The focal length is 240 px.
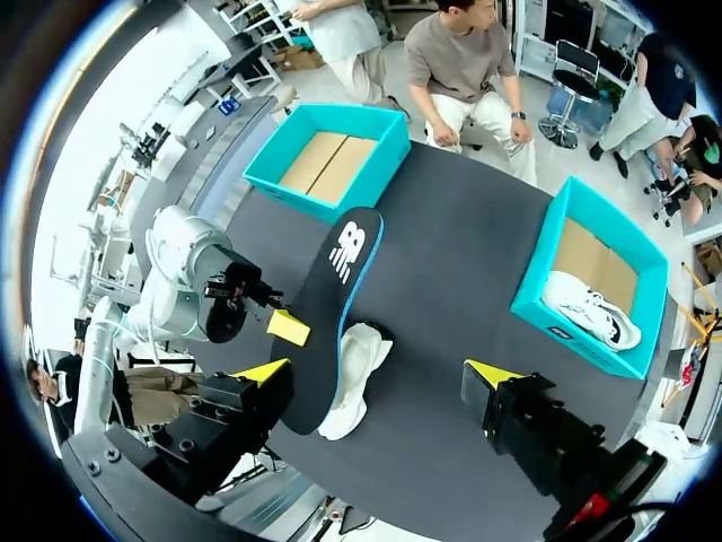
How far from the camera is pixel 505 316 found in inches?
17.84

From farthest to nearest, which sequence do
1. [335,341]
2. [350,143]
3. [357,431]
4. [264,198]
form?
[264,198], [350,143], [357,431], [335,341]

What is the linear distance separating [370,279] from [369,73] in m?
1.216

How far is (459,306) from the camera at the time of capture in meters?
0.484

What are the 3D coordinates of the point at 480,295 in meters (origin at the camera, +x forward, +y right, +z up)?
(0.477, 0.217, -0.037)

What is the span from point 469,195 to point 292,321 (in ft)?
1.633

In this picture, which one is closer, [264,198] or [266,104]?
[264,198]

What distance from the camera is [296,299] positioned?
0.781ft

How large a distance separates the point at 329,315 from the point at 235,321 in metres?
0.149

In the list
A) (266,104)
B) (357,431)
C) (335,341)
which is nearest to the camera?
(335,341)

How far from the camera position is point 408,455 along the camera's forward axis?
433 millimetres

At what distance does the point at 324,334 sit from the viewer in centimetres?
22.0

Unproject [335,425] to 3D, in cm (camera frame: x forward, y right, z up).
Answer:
(42.9, -9.2, -31.3)

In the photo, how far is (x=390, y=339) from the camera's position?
504 millimetres

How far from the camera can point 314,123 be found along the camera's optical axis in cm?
66.0

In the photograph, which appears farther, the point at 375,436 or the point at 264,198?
the point at 264,198

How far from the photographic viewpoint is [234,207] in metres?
0.732

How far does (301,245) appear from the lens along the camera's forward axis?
0.610m

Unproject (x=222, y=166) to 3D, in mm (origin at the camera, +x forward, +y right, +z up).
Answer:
(916, -795, 567)

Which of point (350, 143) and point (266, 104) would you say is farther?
point (266, 104)

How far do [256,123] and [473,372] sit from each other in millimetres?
1402

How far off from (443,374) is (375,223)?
0.379m

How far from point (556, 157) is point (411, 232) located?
1.695 meters
